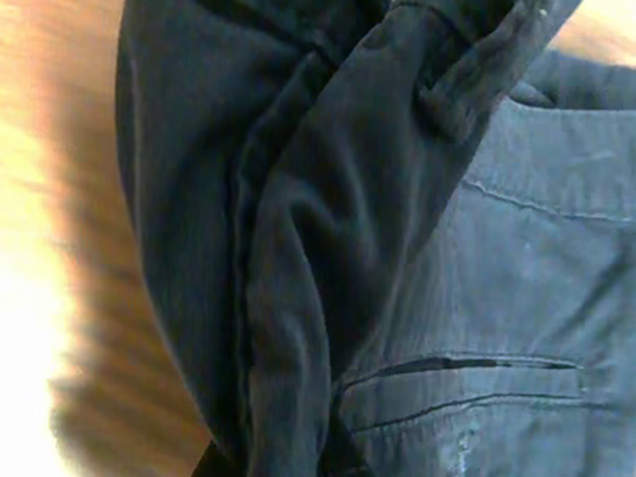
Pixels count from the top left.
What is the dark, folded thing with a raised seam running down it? It is a piece of fabric, apparently part of a garment.
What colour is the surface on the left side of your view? It is brown, with a bright white glare on part of it.
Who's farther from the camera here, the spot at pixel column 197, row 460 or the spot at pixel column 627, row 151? The spot at pixel column 627, row 151 is deeper.
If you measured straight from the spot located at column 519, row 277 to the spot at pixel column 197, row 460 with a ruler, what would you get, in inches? Somewhere around 6.5 inches.
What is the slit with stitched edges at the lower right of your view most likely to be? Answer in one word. Pocket
